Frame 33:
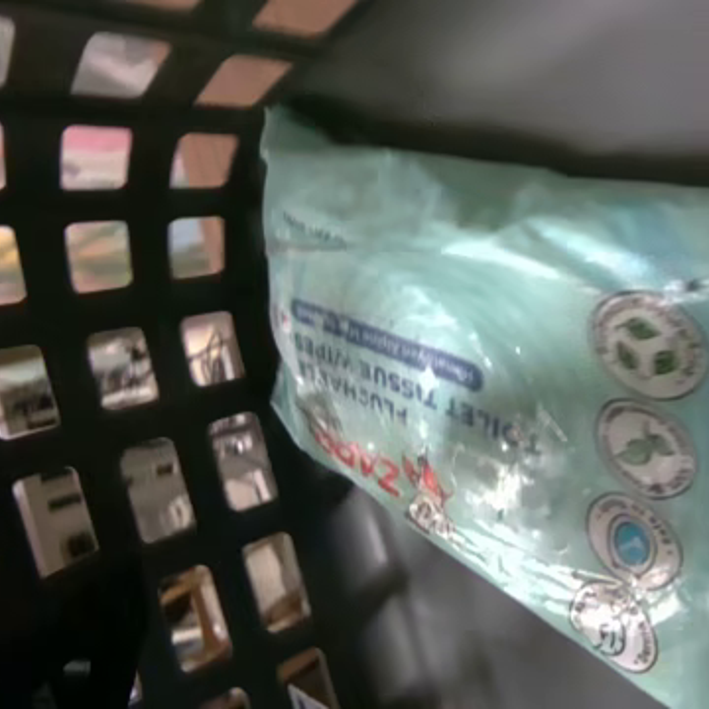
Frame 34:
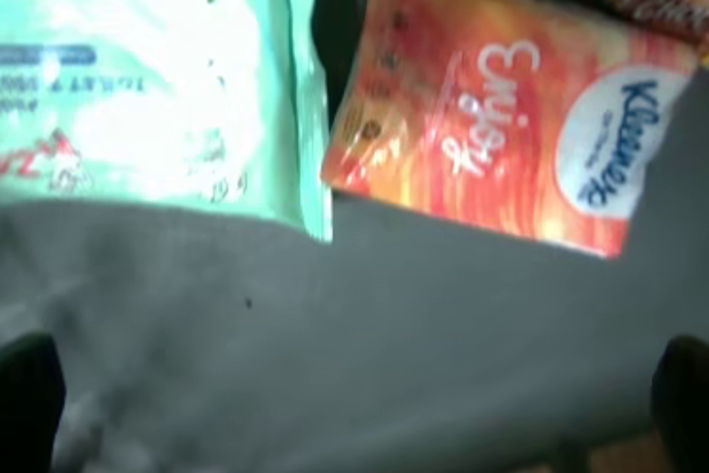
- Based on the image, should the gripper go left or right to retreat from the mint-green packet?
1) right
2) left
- 1)
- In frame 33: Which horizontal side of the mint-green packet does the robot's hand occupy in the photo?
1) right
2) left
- 2)
